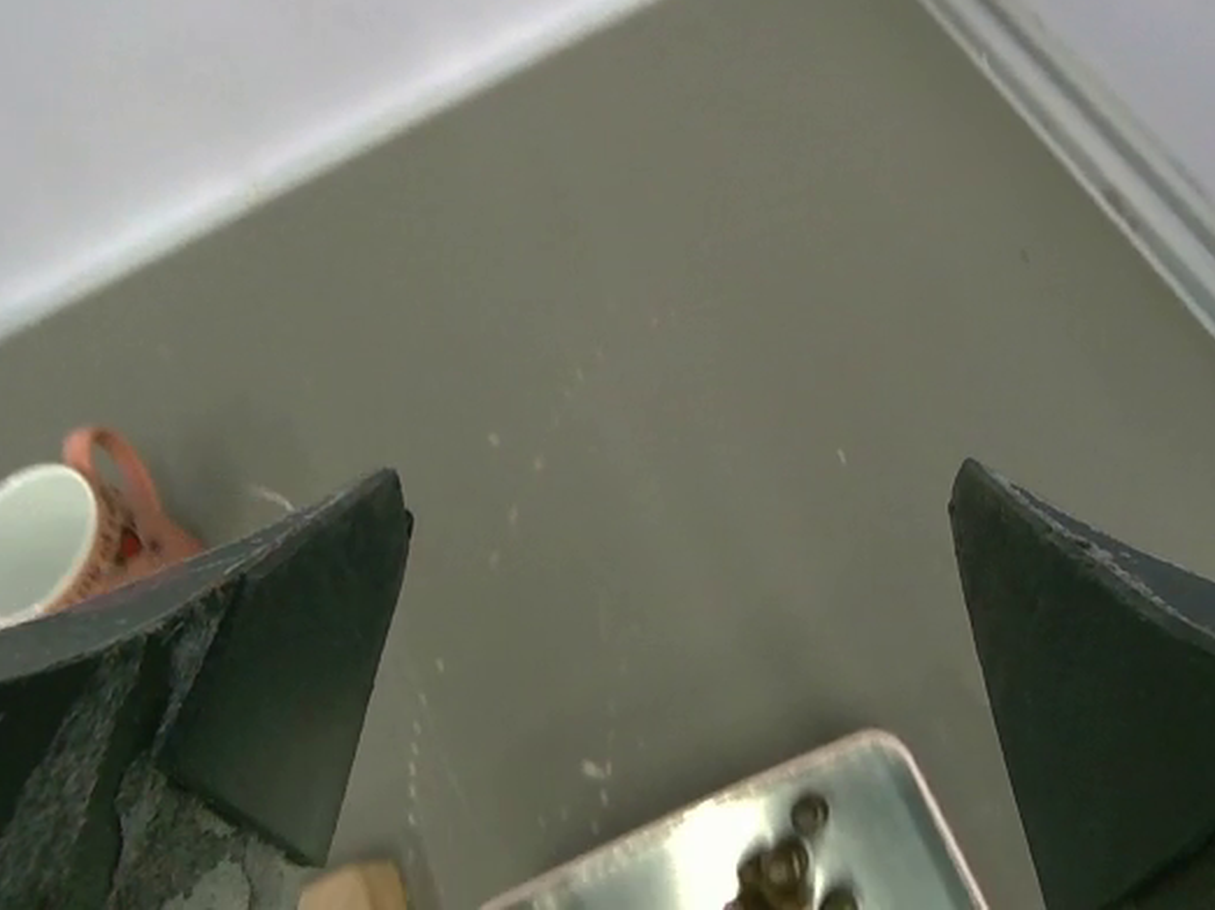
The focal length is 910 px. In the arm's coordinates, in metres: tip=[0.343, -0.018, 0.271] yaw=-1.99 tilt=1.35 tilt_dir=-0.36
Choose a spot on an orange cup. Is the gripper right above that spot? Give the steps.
Orange cup: at (33, 539)
Spot straight below the gripper: (835, 688)
Error right in the image ≈ -0.346 m
Error up in the image ≈ 0.062 m
Image right, in the arm's axes = (cos(yaw), sin(yaw)) = (cos(-1.99), sin(-1.99)) = (-0.407, -0.913)
Image up, in the arm's axes = (-sin(yaw), cos(yaw)) = (0.913, -0.407)
Move = error right × image right + error up × image up = -0.346 × (-0.407, -0.913) + 0.062 × (0.913, -0.407) = (0.197, 0.291) m
Target = tip + move = (0.343, -0.018) + (0.197, 0.291) = (0.540, 0.273) m
Length of the move = √(0.197² + 0.291²) = 0.351 m
Lined up (within 0.02 m)? 0.351 ≥ 0.02, so no
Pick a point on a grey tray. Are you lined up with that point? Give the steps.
Grey tray: at (658, 853)
Spot straight below the gripper: (835, 688)
Error right in the image ≈ -0.074 m
Error up in the image ≈ -0.060 m
Image right, in the arm's axes = (cos(yaw), sin(yaw)) = (cos(-1.99), sin(-1.99)) = (-0.407, -0.913)
Image up, in the arm's axes = (-sin(yaw), cos(yaw)) = (0.913, -0.407)
Move = error right × image right + error up × image up = -0.074 × (-0.407, -0.913) + (-0.060) × (0.913, -0.407) = (-0.025, 0.092) m
Target = tip + move = (0.343, -0.018) + (-0.025, 0.092) = (0.318, 0.074) m
Length of the move = √((-0.025)² + 0.092²) = 0.095 m
Lined up (within 0.02 m)? 0.095 ≥ 0.02, so no
